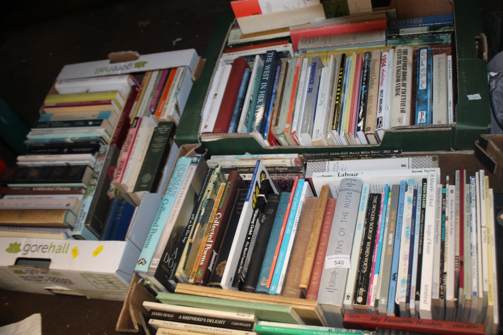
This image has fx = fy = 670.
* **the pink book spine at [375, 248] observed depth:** 1073 mm
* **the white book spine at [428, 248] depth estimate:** 1038 mm
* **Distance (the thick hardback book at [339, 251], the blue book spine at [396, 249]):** 90 mm
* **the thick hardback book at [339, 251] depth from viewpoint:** 1078 mm
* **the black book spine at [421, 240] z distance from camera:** 1054 mm
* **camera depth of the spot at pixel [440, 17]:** 1330 mm
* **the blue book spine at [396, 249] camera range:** 1061 mm
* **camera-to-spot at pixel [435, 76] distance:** 1245 mm
